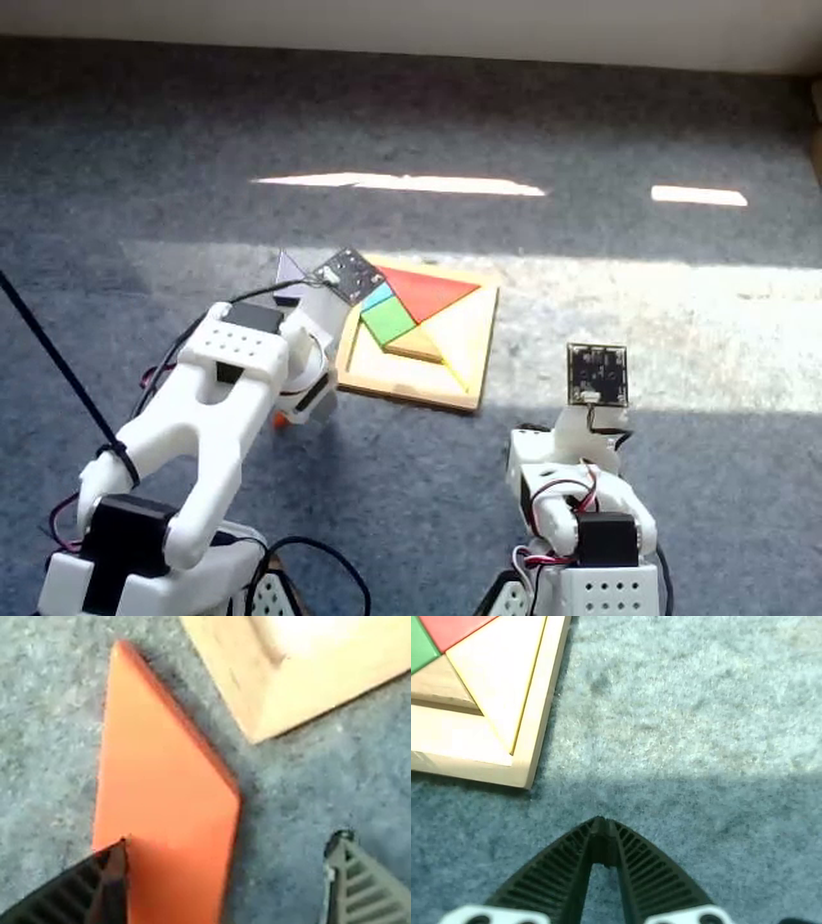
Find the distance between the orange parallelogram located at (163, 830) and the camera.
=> Approximately 0.124 m
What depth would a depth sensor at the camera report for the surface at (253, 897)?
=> Approximately 0.134 m
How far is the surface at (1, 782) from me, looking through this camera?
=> Approximately 0.127 m
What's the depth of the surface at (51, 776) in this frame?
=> Approximately 0.126 m
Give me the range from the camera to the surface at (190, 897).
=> Approximately 0.129 m
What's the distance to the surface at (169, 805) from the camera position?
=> Approximately 0.122 m
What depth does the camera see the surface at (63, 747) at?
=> Approximately 0.124 m
